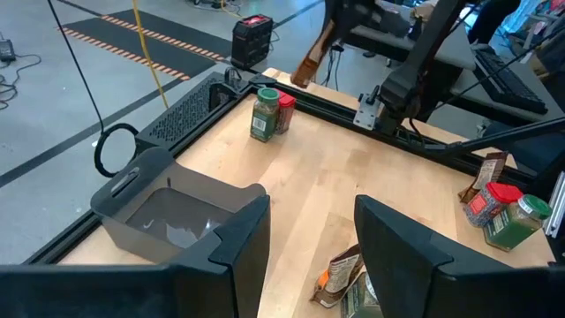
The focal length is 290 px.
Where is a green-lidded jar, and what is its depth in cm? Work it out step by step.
Location: (518, 221)
Edges: (489, 243), (543, 201)
Apparent size = sqrt((543 - 489)^2 + (243 - 201)^2) = 68 px
True size: about 11.2 cm
Depth = focal length * true size / apparent size = 290 * 11.2 / 68 = 47.8 cm
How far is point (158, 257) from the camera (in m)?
0.37
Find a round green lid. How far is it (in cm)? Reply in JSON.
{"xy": [267, 94], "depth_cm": 56.8}
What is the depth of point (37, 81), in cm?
200.8
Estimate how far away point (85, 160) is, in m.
1.57
